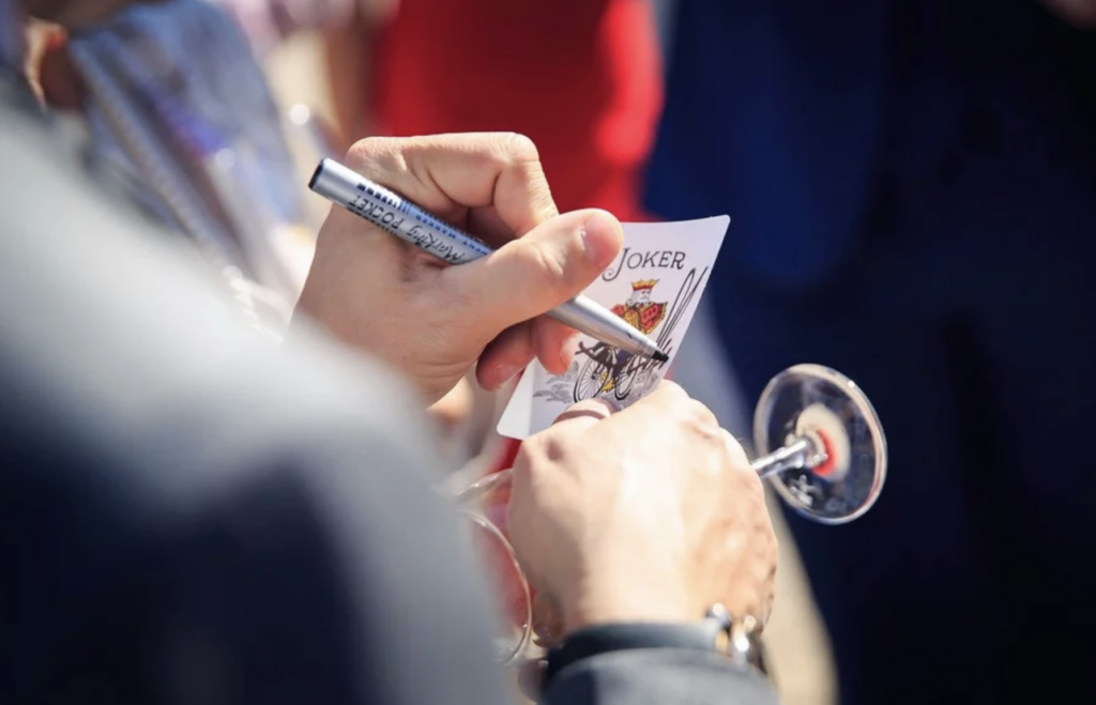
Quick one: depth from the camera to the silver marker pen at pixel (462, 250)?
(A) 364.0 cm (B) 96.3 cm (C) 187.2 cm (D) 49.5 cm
(D)
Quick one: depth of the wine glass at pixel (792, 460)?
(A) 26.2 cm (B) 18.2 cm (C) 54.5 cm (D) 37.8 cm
(C)
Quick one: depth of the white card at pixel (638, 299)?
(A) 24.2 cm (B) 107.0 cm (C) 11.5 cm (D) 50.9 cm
(D)
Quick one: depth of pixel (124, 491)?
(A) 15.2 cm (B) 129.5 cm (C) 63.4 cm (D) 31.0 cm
(D)
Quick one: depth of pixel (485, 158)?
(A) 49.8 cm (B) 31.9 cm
(A)
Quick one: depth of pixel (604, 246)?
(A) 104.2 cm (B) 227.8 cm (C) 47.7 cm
(C)
